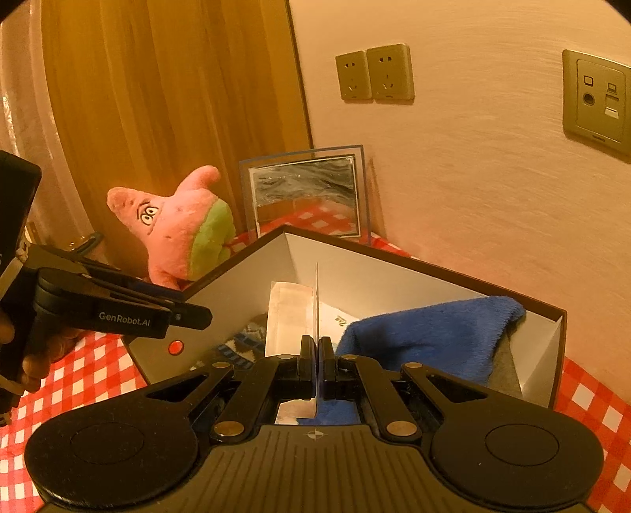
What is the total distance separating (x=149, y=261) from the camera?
46.2 cm

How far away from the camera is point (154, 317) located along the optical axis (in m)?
0.149

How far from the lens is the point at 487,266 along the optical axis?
34.8 cm

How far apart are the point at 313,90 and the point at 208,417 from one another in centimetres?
61.4

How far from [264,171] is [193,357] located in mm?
325

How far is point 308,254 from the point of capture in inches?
14.61

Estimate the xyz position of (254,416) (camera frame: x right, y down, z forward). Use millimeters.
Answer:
(-14, 33, 61)

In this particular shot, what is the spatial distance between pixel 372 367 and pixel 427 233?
388mm

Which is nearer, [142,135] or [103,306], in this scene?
[103,306]

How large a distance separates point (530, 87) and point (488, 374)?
0.275 meters

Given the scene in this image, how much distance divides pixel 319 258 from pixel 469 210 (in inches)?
8.17

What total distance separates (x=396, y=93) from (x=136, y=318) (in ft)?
1.343

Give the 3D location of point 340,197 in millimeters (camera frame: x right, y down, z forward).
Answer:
(42, -126, 477)

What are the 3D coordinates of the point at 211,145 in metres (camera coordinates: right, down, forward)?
(-0.200, -0.250, 0.509)

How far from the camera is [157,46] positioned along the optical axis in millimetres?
354

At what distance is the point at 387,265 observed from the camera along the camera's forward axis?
0.292m

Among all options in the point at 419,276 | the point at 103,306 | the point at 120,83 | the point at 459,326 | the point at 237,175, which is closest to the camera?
the point at 103,306

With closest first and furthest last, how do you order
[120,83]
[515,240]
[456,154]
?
[515,240] < [456,154] < [120,83]

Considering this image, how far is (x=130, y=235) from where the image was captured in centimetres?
49.0

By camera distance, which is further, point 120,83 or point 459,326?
point 120,83

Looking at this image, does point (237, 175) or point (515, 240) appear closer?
point (515, 240)

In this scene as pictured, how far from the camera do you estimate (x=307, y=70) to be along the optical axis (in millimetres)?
502

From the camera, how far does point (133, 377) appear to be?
34.5 centimetres
